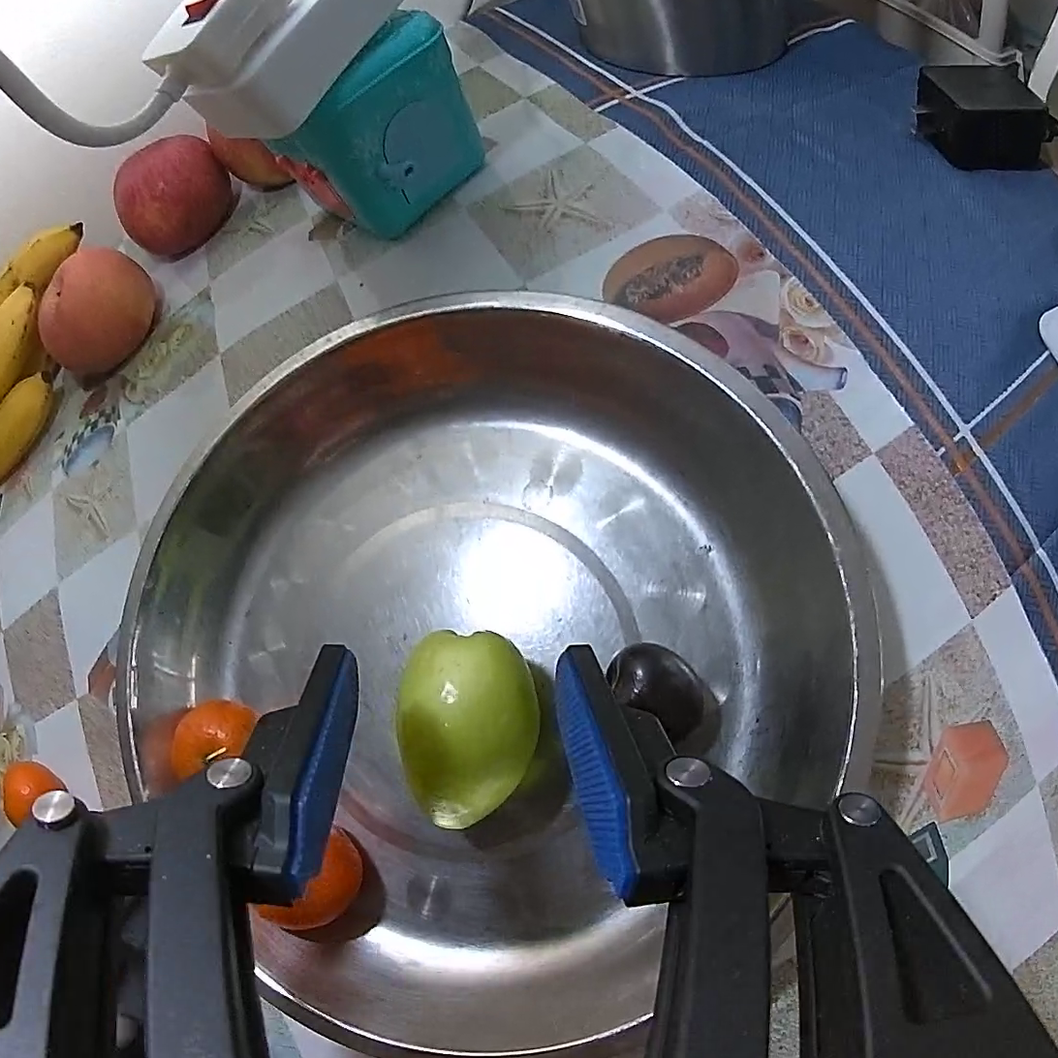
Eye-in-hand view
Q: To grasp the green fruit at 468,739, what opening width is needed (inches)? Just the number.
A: 1.5
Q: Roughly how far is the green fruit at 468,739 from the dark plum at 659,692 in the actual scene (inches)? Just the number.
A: 1.9
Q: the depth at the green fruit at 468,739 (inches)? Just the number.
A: 5.3
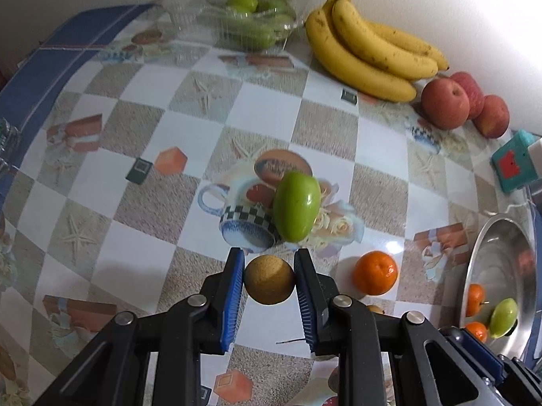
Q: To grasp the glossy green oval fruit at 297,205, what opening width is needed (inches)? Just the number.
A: 1.4
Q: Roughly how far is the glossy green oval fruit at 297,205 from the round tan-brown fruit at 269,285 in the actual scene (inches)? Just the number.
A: 3.1
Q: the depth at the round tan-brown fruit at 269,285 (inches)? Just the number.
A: 4.2
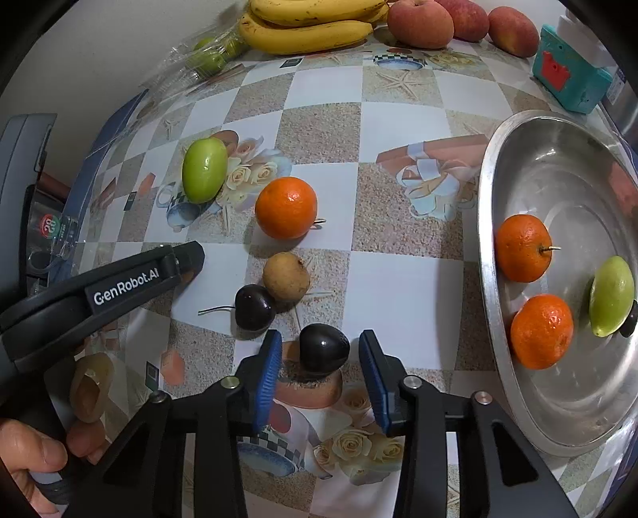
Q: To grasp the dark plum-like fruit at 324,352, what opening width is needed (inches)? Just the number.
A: 1.0
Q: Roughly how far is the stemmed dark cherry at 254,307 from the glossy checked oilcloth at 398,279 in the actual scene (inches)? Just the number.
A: 3.2
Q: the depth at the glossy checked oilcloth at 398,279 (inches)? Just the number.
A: 5.1
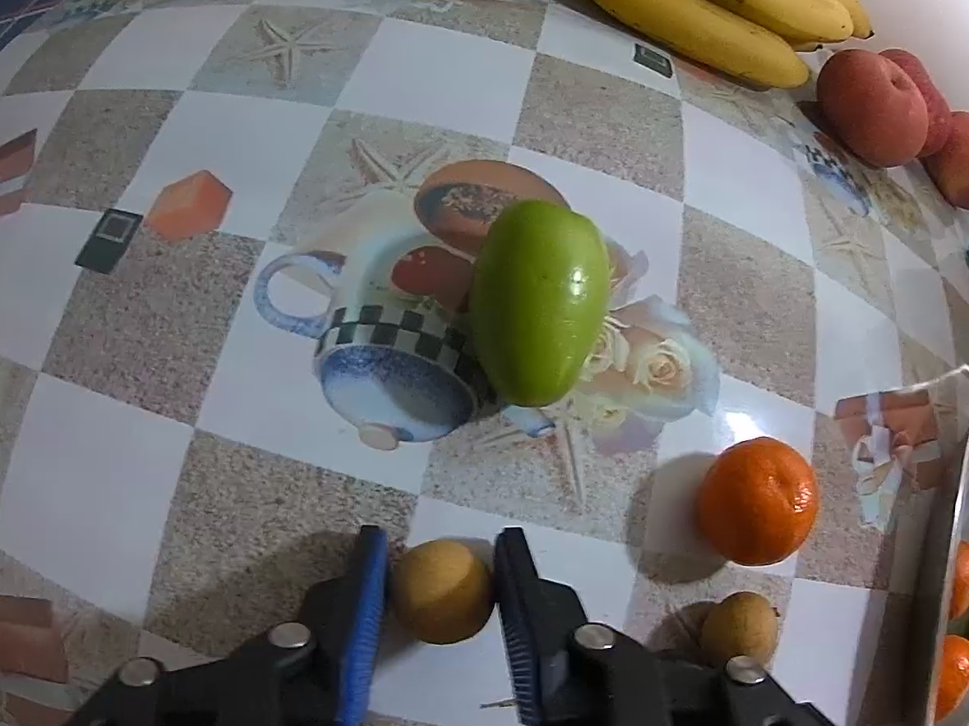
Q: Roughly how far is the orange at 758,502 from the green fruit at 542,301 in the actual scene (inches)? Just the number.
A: 3.0
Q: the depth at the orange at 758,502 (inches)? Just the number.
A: 4.4
